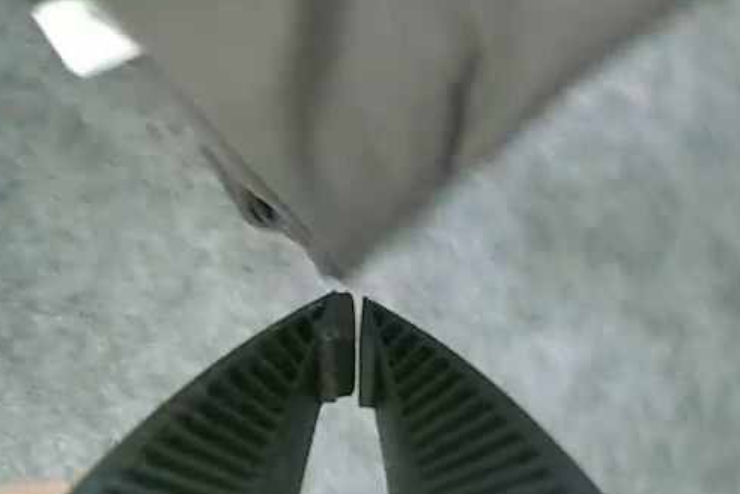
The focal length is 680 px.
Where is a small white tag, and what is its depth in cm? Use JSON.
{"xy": [83, 36], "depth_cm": 18.0}
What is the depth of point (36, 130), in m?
0.187
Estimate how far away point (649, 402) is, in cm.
22.1
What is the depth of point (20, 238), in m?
0.194
